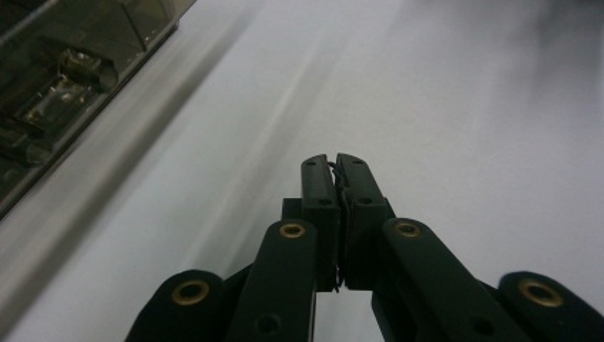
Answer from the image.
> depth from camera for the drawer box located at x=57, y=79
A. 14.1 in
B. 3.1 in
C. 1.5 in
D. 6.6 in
B. 3.1 in
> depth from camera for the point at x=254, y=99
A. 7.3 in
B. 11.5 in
A. 7.3 in
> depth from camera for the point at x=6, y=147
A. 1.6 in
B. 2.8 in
B. 2.8 in
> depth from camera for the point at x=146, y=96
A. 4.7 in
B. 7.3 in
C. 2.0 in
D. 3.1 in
B. 7.3 in
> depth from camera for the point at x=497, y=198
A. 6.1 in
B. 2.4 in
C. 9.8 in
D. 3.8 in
A. 6.1 in
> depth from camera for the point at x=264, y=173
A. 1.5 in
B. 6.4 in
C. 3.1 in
B. 6.4 in
